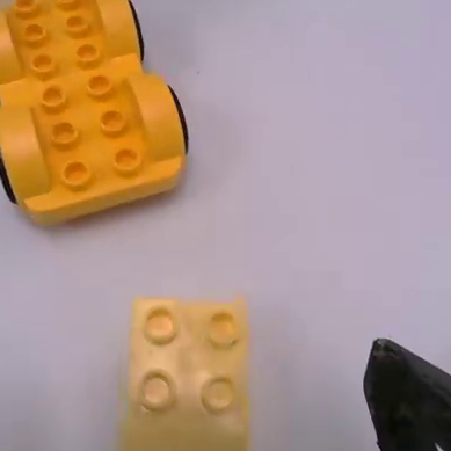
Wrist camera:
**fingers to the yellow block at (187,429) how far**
2.4 centimeters

